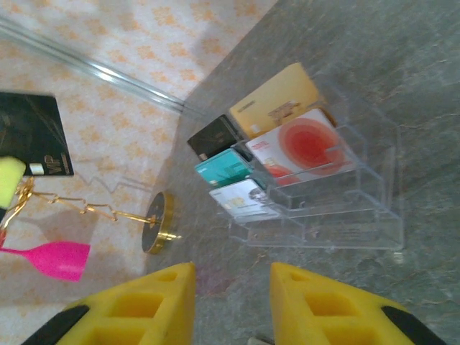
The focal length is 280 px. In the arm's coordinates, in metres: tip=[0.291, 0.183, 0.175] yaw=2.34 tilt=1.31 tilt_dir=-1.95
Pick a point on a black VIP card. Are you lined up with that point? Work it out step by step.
Black VIP card: pixel (32, 136)
Where the gripper would land if it went straight down: right of the picture
Error right in the picture ≈ -0.126 m
Error up in the picture ≈ 0.113 m
Picture right, in the arm's axes = (cos(yaw), sin(yaw)) = (cos(2.34), sin(2.34)) = (-0.696, 0.718)
Picture up, in the arm's axes = (-sin(yaw), cos(yaw)) = (-0.718, -0.696)
Move = error right × picture right + error up × picture up = -0.126 × (-0.696, 0.718) + 0.113 × (-0.718, -0.696) = (0.007, -0.169) m
New position = tip + move = (0.291, 0.183) + (0.007, -0.169) = (0.298, 0.014) m
Length of the move = √(0.007² + (-0.169)²) = 0.169 m
Lined up (within 0.02 m)? 0.169 ≥ 0.02, so no
